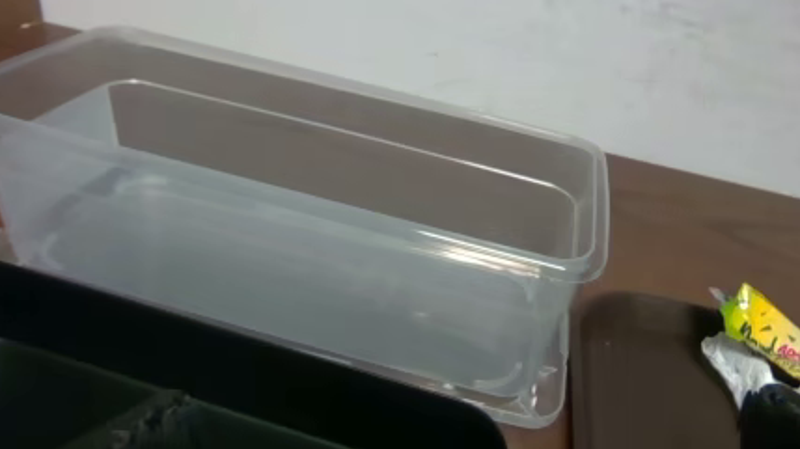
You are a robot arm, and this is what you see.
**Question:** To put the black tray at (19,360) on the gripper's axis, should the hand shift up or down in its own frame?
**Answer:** Down

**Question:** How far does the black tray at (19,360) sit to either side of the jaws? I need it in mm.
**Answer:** Left: 213 mm

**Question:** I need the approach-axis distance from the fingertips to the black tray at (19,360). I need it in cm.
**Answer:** 15.2 cm

